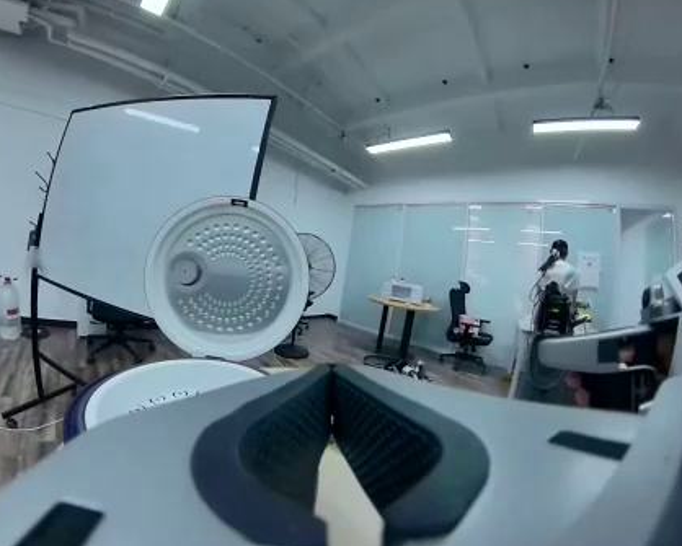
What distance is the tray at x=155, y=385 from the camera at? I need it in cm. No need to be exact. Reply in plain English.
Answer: It's roughly 27 cm from the lens.
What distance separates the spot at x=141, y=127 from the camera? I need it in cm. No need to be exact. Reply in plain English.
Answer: Its depth is about 70 cm.
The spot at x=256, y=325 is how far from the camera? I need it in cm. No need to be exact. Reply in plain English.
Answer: 38 cm from the camera.
